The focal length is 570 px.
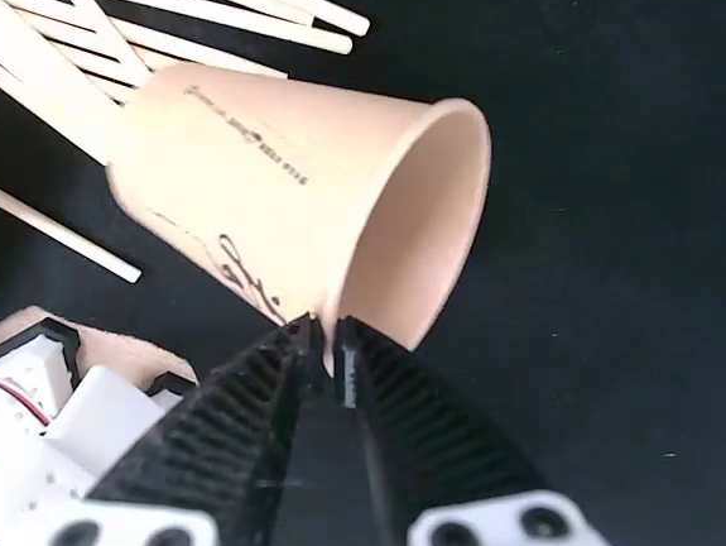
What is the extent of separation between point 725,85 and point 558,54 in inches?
2.40

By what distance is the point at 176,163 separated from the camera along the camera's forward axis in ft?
0.555

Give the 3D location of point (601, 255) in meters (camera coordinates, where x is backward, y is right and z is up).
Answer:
(-0.232, 0.096, 0.007)

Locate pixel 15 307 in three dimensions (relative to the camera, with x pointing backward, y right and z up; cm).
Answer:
(-23.5, -14.2, -1.4)

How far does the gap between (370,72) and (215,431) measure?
5.52 inches

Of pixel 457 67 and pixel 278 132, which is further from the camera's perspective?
pixel 457 67

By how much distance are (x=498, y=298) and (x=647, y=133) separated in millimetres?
84

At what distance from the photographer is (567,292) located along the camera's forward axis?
0.785 feet

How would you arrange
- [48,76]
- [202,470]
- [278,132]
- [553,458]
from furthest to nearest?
[553,458] > [48,76] > [278,132] > [202,470]

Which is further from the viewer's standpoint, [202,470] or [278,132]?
[278,132]

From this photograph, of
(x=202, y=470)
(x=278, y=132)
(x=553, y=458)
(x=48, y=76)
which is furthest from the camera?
(x=553, y=458)

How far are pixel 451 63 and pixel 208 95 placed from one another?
0.082m

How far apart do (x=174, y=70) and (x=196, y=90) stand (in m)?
0.020

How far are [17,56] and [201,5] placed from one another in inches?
2.59

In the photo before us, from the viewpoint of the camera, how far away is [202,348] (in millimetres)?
245

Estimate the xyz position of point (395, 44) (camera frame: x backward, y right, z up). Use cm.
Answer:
(-19.3, 1.1, 7.7)

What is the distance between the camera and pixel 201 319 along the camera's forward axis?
0.783 feet

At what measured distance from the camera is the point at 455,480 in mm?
89

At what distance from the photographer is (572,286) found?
0.781 feet

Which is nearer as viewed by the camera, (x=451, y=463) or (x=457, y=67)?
(x=451, y=463)

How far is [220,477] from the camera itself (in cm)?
9.0

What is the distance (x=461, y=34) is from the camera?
19.2 centimetres

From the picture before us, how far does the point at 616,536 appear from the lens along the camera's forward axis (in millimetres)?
305
